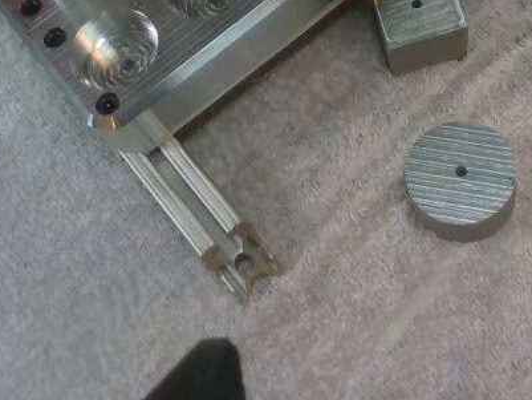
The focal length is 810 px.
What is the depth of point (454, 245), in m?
0.373
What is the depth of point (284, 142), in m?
0.404
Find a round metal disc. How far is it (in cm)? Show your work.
Position in the image: (461, 165)
Edges: (460, 124), (460, 241)
Span in the image = 241 − 124 = 117 px
Physical span ≈ 5.3 cm
Depth = focal length × physical span ÷ span in the image = 810 × 5.3 ÷ 117 = 36.7 cm
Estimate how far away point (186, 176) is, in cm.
37.8
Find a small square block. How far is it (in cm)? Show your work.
Position in the image: (419, 12)
Edges: (380, 29), (460, 8)
Span in the image = √((460 − 380)² + (29 − 8)²) = 83 px
Physical span ≈ 3.9 cm
Depth = focal length × physical span ÷ span in the image = 810 × 3.9 ÷ 83 = 38.1 cm
